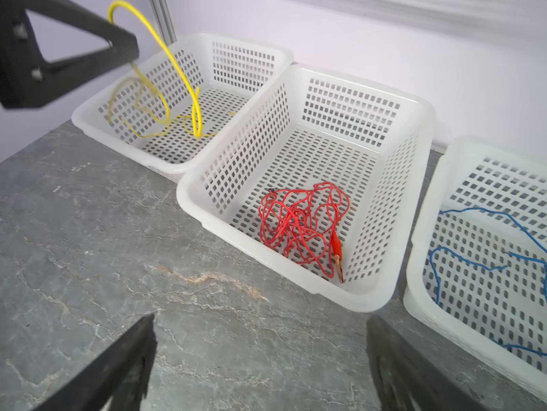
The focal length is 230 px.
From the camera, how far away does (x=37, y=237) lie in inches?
14.00

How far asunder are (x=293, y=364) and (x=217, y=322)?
0.341 feet

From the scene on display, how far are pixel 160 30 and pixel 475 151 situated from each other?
2.660ft

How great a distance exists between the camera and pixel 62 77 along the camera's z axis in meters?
0.140

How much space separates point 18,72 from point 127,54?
0.064 metres

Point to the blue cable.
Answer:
(546, 281)

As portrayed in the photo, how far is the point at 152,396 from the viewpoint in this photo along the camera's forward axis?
0.262 meters

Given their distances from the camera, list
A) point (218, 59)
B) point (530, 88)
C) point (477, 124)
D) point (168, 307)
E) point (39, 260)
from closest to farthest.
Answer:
point (168, 307), point (39, 260), point (530, 88), point (477, 124), point (218, 59)

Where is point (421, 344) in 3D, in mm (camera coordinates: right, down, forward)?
(179, 158, 299)

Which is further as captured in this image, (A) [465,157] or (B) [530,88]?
(B) [530,88]

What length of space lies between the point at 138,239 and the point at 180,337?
159 mm

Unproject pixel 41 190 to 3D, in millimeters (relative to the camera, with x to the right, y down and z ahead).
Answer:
(-434, -27, 403)

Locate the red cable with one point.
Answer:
(301, 220)

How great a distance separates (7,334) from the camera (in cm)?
28.7

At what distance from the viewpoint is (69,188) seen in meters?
0.407

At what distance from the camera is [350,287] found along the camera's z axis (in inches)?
11.21

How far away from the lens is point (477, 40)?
36.8 cm

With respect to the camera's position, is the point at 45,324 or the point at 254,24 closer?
the point at 45,324

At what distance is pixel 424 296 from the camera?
8.78 inches
